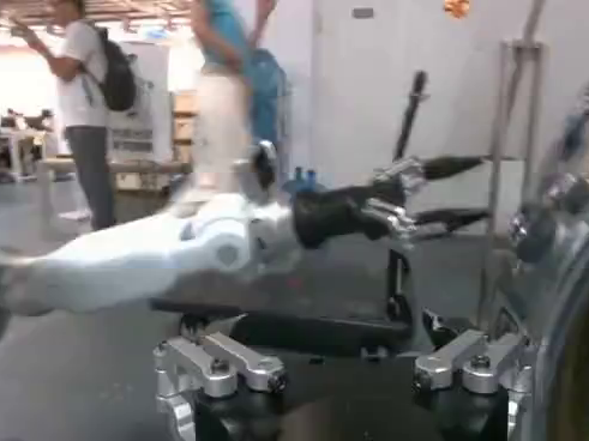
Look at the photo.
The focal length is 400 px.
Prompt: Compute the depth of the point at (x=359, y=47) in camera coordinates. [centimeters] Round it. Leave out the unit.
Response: 300

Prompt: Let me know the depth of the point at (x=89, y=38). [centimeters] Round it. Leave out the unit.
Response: 244

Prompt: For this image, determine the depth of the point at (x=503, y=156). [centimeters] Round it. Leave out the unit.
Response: 131

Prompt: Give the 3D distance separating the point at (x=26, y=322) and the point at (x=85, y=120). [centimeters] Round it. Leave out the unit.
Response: 146

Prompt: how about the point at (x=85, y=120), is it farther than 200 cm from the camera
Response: yes

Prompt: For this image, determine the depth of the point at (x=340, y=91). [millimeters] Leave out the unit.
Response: 3082

